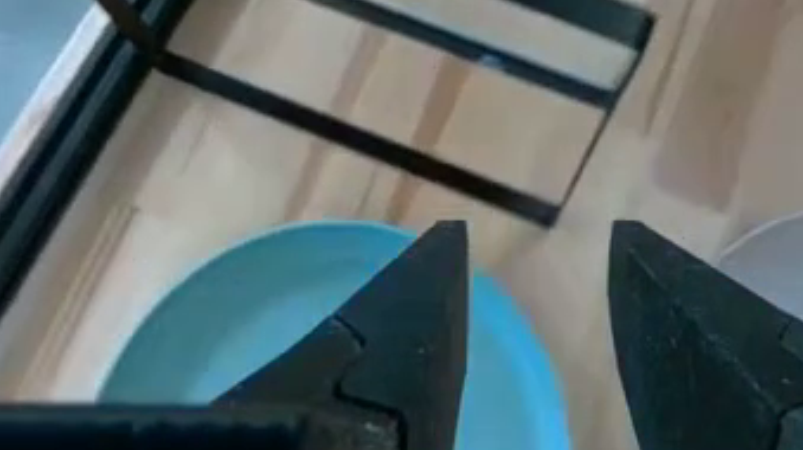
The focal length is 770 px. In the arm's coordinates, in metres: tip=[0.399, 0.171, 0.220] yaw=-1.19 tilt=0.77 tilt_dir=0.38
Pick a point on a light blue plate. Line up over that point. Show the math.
Light blue plate: at (240, 342)
Going straight down, the gripper lands at: (505, 391)
Gap right in the image ≈ -0.110 m
Gap up in the image ≈ 0.019 m
Image right, in the arm's axes = (cos(yaw), sin(yaw)) = (cos(-1.19), sin(-1.19)) = (0.372, -0.928)
Image up, in the arm's axes = (-sin(yaw), cos(yaw)) = (0.928, 0.372)
Move = gap right × image right + gap up × image up = -0.110 × (0.372, -0.928) + 0.019 × (0.928, 0.372) = (-0.023, 0.109) m
New position = tip + move = (0.399, 0.171) + (-0.023, 0.109) = (0.376, 0.280) m
Distance to move = √((-0.023)² + 0.109²) = 0.111 m
Already lined up (within 0.02 m)? 0.111 ≥ 0.02, so no
